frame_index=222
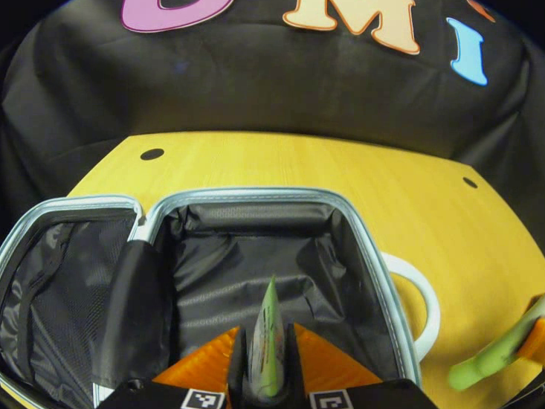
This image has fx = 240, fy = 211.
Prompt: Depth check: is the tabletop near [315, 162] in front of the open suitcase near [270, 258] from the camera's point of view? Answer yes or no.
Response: No.

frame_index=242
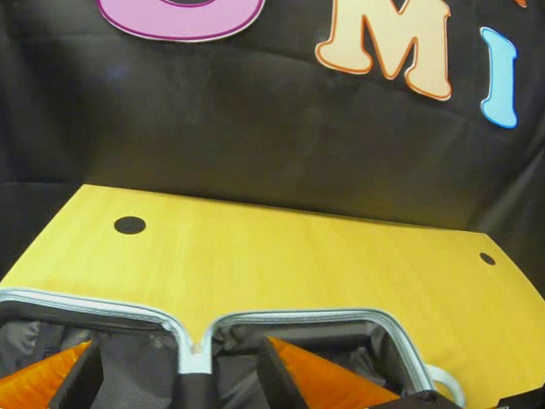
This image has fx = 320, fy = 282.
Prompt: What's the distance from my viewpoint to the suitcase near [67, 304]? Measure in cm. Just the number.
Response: 23.5

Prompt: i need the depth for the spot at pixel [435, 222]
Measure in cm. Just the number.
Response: 75.0

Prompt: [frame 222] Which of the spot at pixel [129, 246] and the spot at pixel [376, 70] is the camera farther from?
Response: spot at pixel [376, 70]

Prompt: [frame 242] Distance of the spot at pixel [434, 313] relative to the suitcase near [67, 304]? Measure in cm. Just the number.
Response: 52.6

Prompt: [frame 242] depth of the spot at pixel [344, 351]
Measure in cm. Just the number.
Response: 33.0

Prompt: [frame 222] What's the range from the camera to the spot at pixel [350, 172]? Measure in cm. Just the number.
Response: 45.6

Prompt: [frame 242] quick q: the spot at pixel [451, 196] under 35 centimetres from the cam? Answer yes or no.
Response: No.

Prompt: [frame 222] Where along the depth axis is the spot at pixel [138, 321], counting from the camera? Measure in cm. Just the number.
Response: 15.2

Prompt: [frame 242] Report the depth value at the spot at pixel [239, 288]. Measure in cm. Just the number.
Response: 41.6

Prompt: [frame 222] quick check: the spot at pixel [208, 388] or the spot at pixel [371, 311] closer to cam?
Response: spot at pixel [208, 388]

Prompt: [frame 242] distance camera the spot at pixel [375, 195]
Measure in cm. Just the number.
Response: 67.2

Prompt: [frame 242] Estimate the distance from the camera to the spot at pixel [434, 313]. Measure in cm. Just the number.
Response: 44.9

